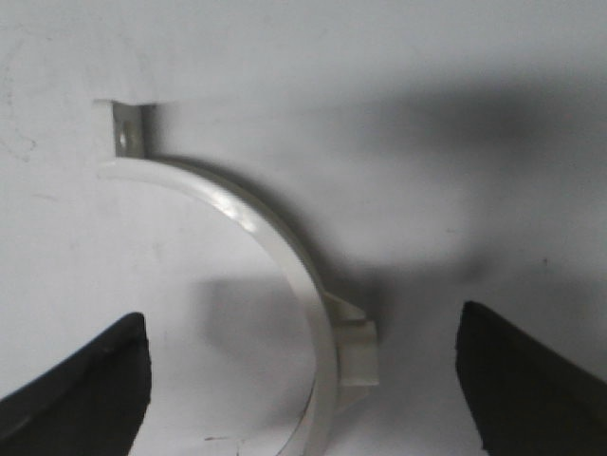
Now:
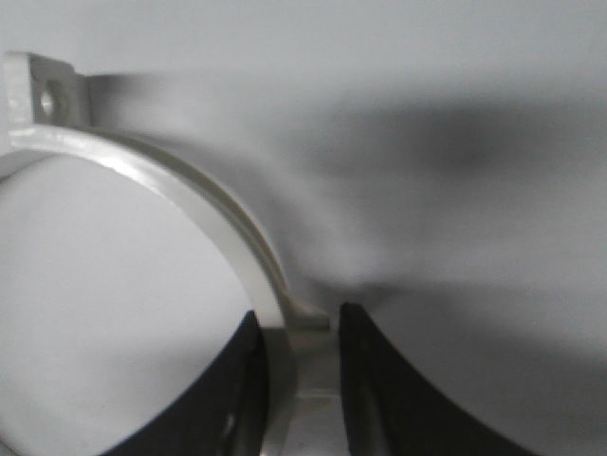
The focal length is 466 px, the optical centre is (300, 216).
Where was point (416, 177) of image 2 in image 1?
out of view
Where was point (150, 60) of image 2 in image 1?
out of view
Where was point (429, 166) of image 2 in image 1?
out of view
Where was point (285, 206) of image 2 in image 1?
out of view
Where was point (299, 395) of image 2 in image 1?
moved
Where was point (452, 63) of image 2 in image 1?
out of view
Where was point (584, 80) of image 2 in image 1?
out of view
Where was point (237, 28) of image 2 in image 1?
out of view
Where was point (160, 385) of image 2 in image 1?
out of view
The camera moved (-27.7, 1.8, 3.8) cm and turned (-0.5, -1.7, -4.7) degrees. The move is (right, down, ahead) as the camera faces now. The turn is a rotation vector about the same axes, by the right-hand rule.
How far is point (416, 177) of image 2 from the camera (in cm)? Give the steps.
Same point in image 1: out of view, so can't triangulate
Estimated depth ≈ 12.8 cm
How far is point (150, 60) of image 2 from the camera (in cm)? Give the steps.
Same point in image 1: out of view, so can't triangulate
Estimated depth ≈ 12.9 cm
